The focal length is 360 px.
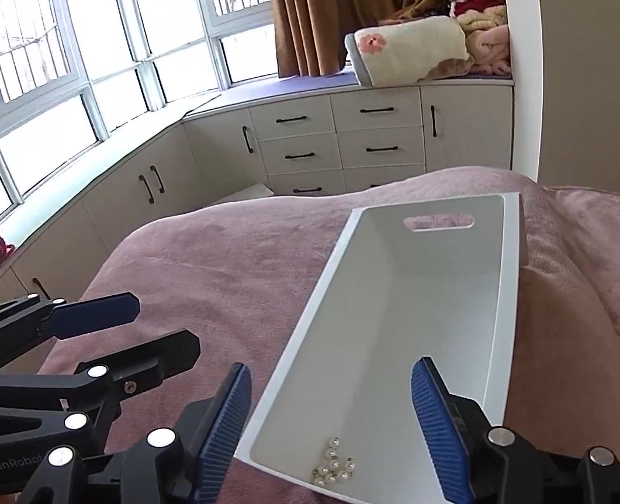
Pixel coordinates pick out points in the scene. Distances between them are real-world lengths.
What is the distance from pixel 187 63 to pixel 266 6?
0.660 metres

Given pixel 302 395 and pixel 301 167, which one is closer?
pixel 302 395

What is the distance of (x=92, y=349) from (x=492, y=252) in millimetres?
562

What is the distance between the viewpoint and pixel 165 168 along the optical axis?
1.442 m

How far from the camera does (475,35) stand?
1.060 m

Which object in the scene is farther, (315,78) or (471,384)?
(315,78)

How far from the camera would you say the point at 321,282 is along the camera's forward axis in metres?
0.340

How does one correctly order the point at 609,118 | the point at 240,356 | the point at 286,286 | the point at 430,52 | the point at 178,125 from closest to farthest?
1. the point at 240,356
2. the point at 286,286
3. the point at 609,118
4. the point at 430,52
5. the point at 178,125

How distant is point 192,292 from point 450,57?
3.890ft

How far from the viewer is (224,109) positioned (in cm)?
146.7

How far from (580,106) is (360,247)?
97.3 centimetres

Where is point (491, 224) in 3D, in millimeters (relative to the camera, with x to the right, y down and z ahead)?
(182, -30, 330)

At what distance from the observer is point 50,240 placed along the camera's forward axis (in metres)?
0.894

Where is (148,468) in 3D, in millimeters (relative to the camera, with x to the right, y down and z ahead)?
(-36, 46, 62)

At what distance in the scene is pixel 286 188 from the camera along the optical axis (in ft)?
5.402

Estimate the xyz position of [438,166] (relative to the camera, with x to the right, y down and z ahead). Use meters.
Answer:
(0.530, -0.361, 1.405)

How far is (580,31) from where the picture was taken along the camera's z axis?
65.8 centimetres

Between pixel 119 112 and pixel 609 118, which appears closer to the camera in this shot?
pixel 609 118

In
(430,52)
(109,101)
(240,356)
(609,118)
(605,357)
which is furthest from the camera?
(109,101)

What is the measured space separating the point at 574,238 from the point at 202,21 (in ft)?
7.053

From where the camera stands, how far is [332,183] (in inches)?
62.18

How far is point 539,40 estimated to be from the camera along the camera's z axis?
2.456ft

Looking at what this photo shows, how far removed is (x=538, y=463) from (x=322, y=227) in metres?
0.494
